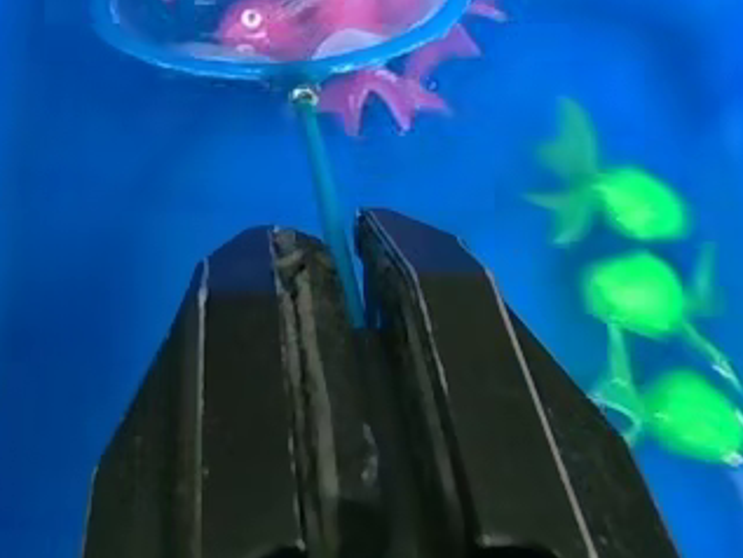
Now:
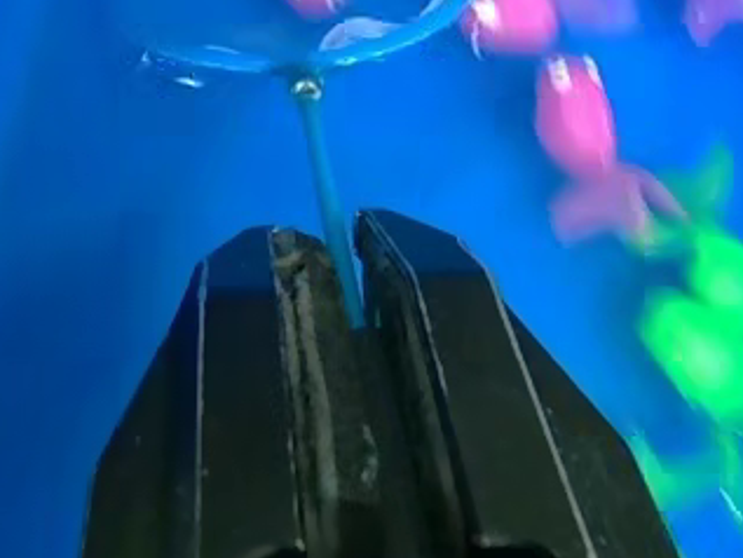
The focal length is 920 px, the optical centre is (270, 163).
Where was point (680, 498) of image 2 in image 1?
hidden
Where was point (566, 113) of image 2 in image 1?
moved
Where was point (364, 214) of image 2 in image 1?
on the gripper
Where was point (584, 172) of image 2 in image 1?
moved
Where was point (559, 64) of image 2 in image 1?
moved
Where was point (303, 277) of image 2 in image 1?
on the gripper
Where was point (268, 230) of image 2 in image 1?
on the gripper
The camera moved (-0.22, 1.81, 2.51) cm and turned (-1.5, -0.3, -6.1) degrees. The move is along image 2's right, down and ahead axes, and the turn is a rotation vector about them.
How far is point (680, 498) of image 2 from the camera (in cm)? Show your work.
Same point in image 1: hidden, so can't triangulate
Depth ≈ 17.7 cm
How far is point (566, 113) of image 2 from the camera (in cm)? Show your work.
Same point in image 1: it moved, so can't triangulate
Depth ≈ 18.4 cm
